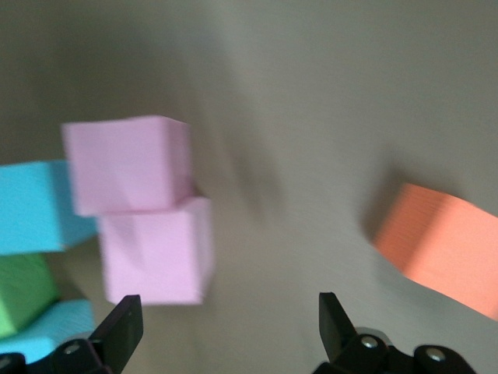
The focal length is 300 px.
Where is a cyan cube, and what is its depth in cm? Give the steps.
Location: (39, 220)
Endpoints: (42, 161), (48, 251)
Size in the image = sqrt((48 - 42)^2 + (251 - 161)^2) = 90 px
Real size: about 5.8 cm
Depth = focal length * real size / size in the image = 300 * 5.8 / 90 = 19.3 cm
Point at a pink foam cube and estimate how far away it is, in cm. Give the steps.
Location: (158, 257)
Endpoints: (154, 212), (160, 304)
Size in the image = sqrt((160 - 154)^2 + (304 - 212)^2) = 92 px
Real size: about 6.0 cm
Depth = focal length * real size / size in the image = 300 * 6.0 / 92 = 19.6 cm
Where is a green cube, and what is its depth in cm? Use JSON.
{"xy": [28, 290], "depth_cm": 23.1}
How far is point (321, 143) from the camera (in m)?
0.24
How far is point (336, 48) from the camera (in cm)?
22.8
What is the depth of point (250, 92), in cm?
23.5
